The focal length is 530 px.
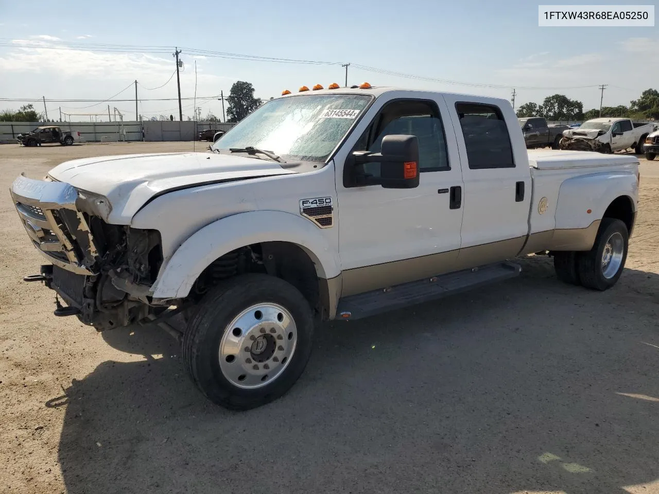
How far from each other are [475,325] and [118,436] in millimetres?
3188

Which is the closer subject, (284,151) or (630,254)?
(284,151)

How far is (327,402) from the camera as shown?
11.7 ft

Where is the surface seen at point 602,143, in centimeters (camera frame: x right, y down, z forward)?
(1171, -443, 2278)

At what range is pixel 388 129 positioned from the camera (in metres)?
4.09

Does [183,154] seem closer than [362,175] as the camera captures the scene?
No

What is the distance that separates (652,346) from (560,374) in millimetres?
1151

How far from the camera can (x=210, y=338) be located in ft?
10.4

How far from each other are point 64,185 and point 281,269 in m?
1.55

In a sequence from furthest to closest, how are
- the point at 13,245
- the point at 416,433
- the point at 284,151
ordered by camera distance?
1. the point at 13,245
2. the point at 284,151
3. the point at 416,433

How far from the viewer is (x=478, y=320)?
5066mm

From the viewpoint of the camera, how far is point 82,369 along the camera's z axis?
400 centimetres

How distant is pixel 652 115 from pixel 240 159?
69.5m

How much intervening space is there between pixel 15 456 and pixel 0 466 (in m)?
0.10

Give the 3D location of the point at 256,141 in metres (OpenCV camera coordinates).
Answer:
(-0.59, -0.85, 4.29)

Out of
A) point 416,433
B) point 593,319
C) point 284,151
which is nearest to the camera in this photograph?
point 416,433

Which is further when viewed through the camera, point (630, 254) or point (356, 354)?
point (630, 254)

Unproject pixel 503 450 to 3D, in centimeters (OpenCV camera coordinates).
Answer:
(99, 115, 302)

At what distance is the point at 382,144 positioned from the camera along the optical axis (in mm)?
3346

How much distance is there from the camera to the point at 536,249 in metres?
5.46

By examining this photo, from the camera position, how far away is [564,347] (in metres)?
4.48

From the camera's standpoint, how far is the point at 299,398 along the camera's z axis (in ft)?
11.8

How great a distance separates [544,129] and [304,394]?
27.5 metres
